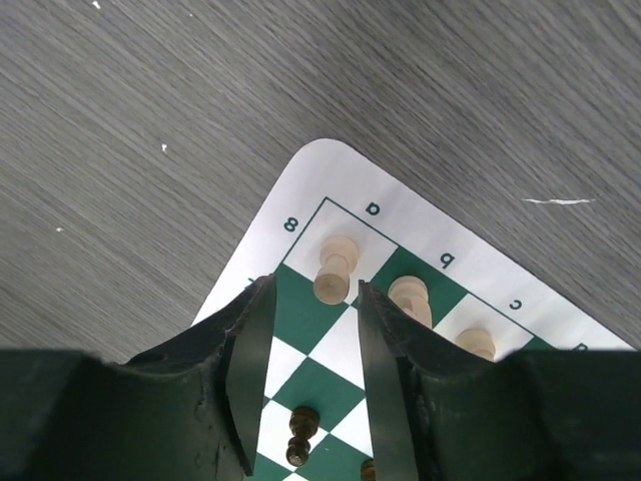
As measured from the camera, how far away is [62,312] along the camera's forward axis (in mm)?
206

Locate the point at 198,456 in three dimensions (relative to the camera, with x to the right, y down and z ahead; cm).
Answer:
(-2.1, 3.7, 6.6)

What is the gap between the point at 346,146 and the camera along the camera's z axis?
0.152 meters

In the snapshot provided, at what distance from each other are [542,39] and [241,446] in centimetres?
15.2

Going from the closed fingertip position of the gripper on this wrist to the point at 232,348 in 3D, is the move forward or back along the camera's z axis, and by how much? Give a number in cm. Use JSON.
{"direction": "back", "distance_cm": 6.8}

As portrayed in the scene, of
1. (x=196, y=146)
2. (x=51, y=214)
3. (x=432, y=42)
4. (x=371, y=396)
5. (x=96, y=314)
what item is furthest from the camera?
(x=96, y=314)

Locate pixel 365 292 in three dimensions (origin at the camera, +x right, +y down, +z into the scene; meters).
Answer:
(0.014, 0.017, 0.127)

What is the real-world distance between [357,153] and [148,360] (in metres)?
0.108

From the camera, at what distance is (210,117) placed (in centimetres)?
15.5

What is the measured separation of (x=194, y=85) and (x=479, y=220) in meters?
0.124

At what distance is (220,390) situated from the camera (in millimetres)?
71

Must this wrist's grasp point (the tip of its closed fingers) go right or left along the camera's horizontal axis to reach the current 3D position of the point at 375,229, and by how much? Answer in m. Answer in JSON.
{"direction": "right", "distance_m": 0.025}

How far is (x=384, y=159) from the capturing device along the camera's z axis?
152 millimetres

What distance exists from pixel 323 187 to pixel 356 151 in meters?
0.020

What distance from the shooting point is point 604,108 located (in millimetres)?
135

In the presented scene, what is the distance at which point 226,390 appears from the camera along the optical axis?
74 mm

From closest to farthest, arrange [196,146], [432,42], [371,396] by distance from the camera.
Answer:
[371,396] → [432,42] → [196,146]

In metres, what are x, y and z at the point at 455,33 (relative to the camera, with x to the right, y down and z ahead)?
(0.045, -0.070, 0.132)

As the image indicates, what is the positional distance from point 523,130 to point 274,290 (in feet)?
0.358

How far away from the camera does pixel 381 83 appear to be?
0.465 feet

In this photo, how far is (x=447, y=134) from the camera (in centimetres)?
14.5

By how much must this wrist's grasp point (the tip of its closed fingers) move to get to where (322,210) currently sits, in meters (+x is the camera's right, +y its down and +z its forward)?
(0.003, -0.030, 0.014)

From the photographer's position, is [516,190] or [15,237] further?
[15,237]

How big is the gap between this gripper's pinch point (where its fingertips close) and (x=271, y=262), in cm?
3.4

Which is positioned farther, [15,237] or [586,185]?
[15,237]

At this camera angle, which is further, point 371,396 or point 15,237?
point 15,237

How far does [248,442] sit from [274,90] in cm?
11.8
